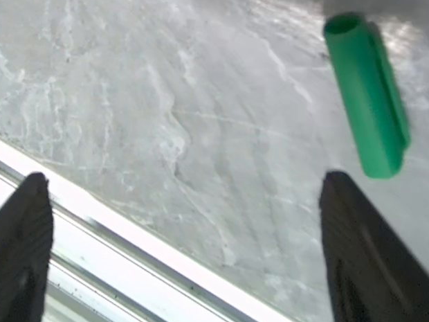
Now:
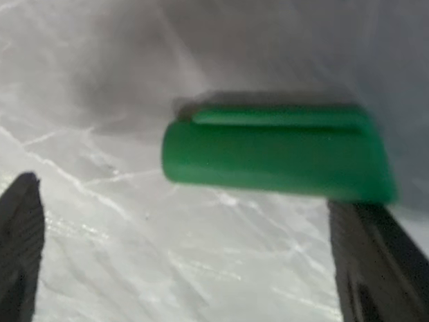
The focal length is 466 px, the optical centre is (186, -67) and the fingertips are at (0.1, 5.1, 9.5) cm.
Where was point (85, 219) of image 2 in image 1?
[266, 107]
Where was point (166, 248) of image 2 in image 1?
[331, 148]
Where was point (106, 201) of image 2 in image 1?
[301, 89]
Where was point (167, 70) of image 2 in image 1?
out of view
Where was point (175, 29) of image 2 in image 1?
out of view
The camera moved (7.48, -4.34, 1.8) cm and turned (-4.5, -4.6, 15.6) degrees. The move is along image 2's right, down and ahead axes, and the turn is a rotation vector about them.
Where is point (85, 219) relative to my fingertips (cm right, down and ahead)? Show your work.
Match in image 1: (266, 107)
Lens distortion: small
Without the rotation = (266, 107) rotated by (4.5, 4.6, -15.6) degrees = (341, 37)
Shift in x = 341 - 85 = 256 px
Pixels from centre = 341 - 186 = 155 px
Depth = (focal length * move right - pixels from centre * move ahead) / shift = (466 * 7.48 - 155 * 1.8) / 256 = (3485.68 - 279) / 256 = 3206.68 / 256 = 12.5 cm
Right of the camera ~ -2.7 cm
Down from the camera ~ 7.2 cm
From the fingertips = (right, down, depth) - fingertips = (-2.7, 7.2, 12.5) - (0.1, 5.1, 9.5) = (-2.8, 2.1, 3.0) cm
Between the fingers? no
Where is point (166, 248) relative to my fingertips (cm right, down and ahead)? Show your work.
Match in image 1: (331, 148)
Lens distortion: small
Without the rotation = (331, 148) rotated by (4.5, 4.6, -15.6) degrees = (416, 60)
Shift in x = 416 - 166 = 250 px
Pixels from centre = 416 - 186 = 230 px
Depth = (focal length * move right - pixels from centre * move ahead) / shift = (466 * 7.48 - 230 * 1.8) / 250 = (3485.68 - 414) / 250 = 3071.68 / 250 = 12.3 cm
Right of the camera ~ -0.5 cm
Down from the camera ~ 7.8 cm
From the fingertips = (right, down, depth) - fingertips = (-0.5, 7.8, 12.3) - (0.1, 5.1, 9.5) = (-0.6, 2.7, 2.8) cm
Between the fingers? no
